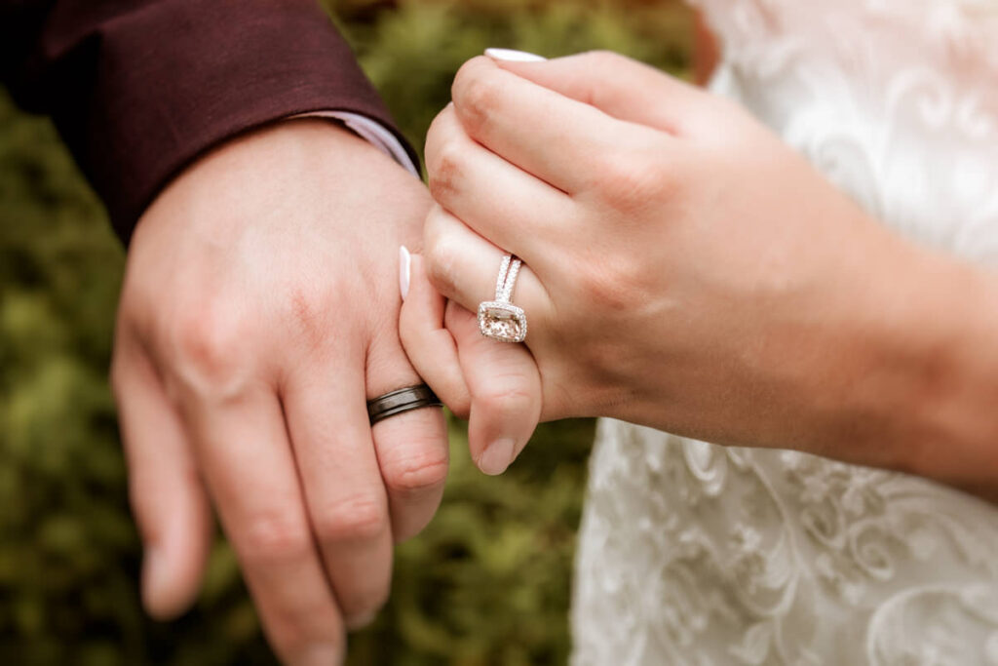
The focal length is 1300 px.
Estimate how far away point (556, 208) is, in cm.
35.3
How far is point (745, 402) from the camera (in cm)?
35.9
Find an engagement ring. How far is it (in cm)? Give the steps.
Location: (503, 308)
Edges: (501, 340), (508, 254)
Size in the image = √((508 - 501)² + (340 - 254)²) = 86 px
True size ≈ 2.4 cm
Depth = focal length × true size / size in the image = 1300 × 2.4 / 86 = 36.3 cm
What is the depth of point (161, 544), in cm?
36.7
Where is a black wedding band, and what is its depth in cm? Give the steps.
Location: (402, 403)
Edges: (367, 411), (435, 393)
Size in the image = √((435 - 367)² + (411 - 393)²) = 70 px
True size ≈ 2.1 cm
Depth = focal length × true size / size in the image = 1300 × 2.1 / 70 = 39.0 cm
